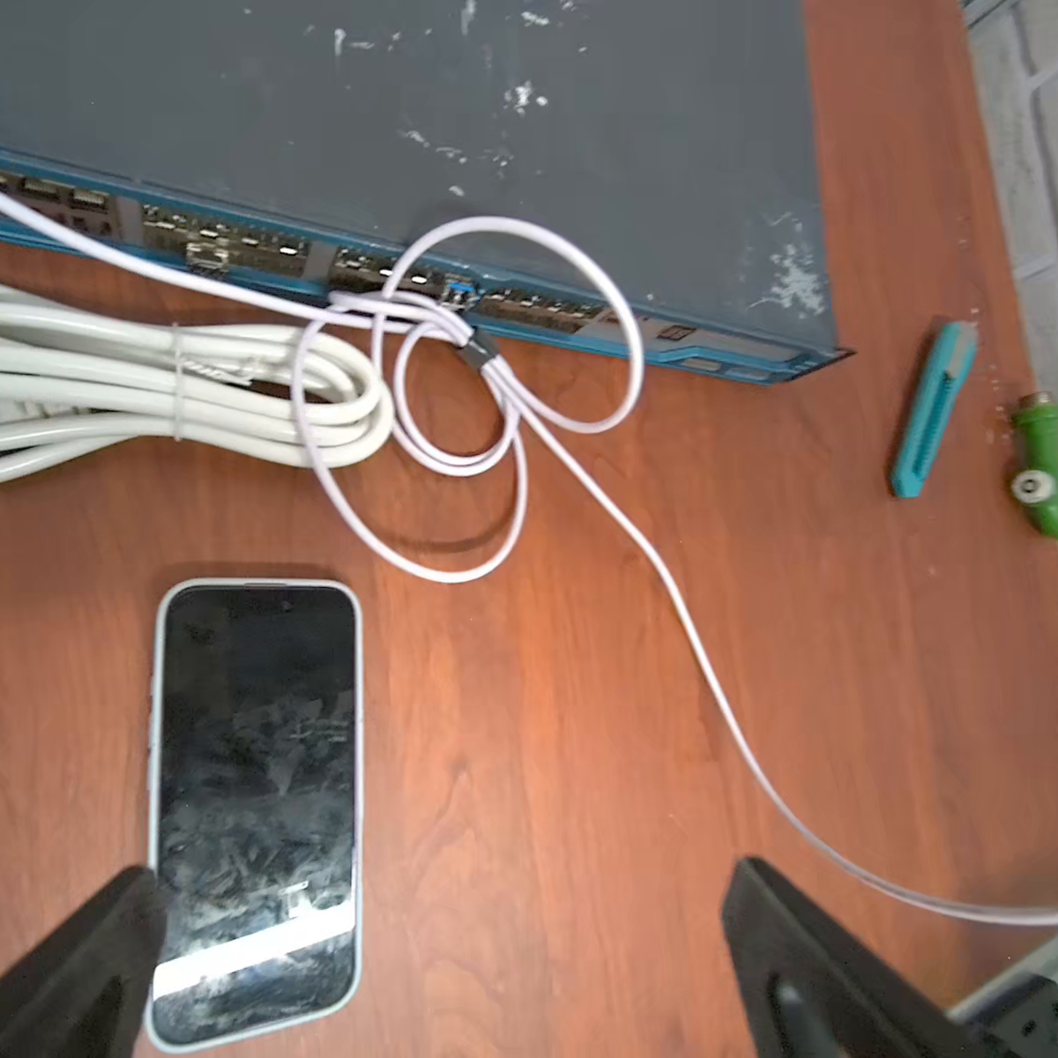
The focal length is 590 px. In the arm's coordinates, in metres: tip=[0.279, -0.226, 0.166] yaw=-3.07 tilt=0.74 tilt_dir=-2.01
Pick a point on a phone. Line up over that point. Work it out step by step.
Phone: pixel (257, 805)
Going straight down, the gripper lands at: (297, 751)
Error right in the picture: about -0.013 m
Error up in the picture: about -0.017 m
Picture right, in the arm's axes = (cos(yaw), sin(yaw)) = (cos(-3.07), sin(-3.07)) = (-0.997, -0.072)
Picture up, in the arm's axes = (-sin(yaw), cos(yaw)) = (0.072, -0.997)
Move = error right * picture right + error up * picture up = -0.013 * (-0.997, -0.072) + (-0.017) * (0.072, -0.997) = (0.012, 0.018) m
New position = tip + move = (0.279, -0.226) + (0.012, 0.018) = (0.291, -0.208) m
Length of the move = sqrt(0.012^2 + 0.018^2) = 0.022 m
Lined up before moving (within 0.02 m)? 0.022 >= 0.02, so no
